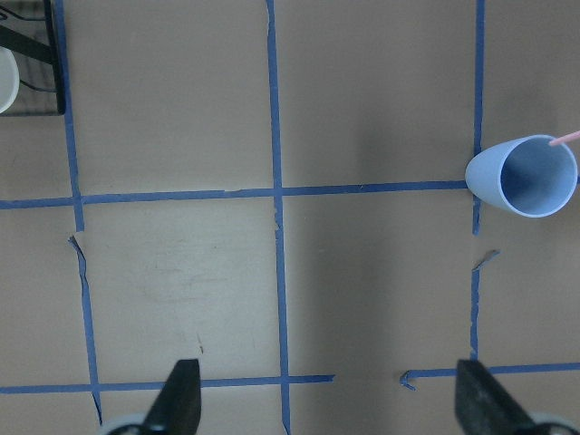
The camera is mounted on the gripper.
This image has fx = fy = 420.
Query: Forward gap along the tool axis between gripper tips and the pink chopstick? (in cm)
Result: 25.1
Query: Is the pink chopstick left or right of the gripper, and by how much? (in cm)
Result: 23.9 right
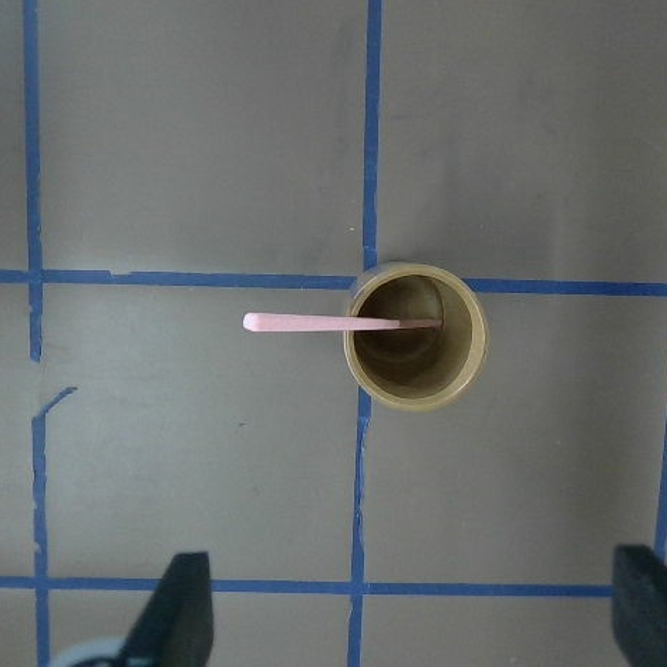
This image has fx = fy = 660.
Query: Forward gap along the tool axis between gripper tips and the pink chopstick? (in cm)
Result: 13.2
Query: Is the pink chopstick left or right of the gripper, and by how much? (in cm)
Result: 5.7 left
